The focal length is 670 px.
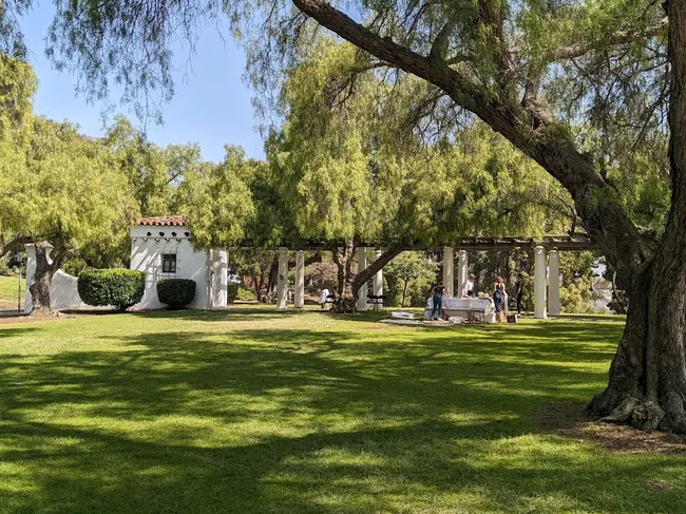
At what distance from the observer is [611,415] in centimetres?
665

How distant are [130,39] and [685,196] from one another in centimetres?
644

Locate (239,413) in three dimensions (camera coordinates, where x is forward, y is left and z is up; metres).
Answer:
(7.16, 1.10, -1.64)

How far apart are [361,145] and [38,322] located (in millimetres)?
11269

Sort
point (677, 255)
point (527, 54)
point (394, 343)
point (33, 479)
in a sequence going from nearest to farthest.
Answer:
point (33, 479), point (677, 255), point (527, 54), point (394, 343)

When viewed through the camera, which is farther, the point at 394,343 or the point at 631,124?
the point at 394,343

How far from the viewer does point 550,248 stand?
88.5 feet

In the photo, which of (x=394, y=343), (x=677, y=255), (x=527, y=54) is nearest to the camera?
(x=677, y=255)

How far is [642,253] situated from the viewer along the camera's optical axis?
689 cm

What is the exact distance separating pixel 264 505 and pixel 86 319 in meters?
19.1

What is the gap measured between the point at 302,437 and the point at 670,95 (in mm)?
4612

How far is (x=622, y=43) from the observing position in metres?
9.10

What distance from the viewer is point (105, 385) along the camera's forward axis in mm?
8747

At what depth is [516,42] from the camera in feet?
26.3

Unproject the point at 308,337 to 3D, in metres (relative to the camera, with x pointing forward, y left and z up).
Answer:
(16.09, 0.82, -1.90)

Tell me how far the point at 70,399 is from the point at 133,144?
30393 millimetres

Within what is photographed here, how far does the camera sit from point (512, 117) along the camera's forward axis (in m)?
7.36

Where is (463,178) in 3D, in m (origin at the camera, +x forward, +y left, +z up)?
(22.99, -4.13, 2.67)

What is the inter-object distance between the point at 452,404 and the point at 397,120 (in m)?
5.14

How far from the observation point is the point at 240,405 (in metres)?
7.57

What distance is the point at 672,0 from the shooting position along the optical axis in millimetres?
5967

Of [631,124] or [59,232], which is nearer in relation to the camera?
[631,124]

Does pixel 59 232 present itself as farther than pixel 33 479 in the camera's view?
Yes
